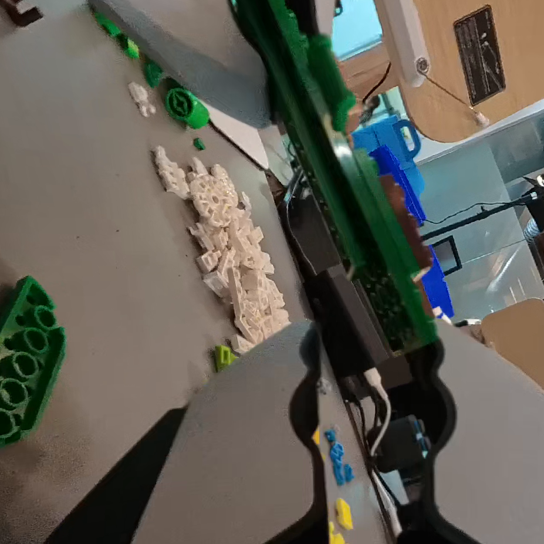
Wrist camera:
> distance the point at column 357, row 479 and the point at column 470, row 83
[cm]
around 37.0 cm
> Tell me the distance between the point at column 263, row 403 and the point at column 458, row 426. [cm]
around 3.9 cm
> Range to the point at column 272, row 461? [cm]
around 7.9 cm
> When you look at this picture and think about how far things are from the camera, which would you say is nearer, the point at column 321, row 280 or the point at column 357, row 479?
the point at column 357, row 479
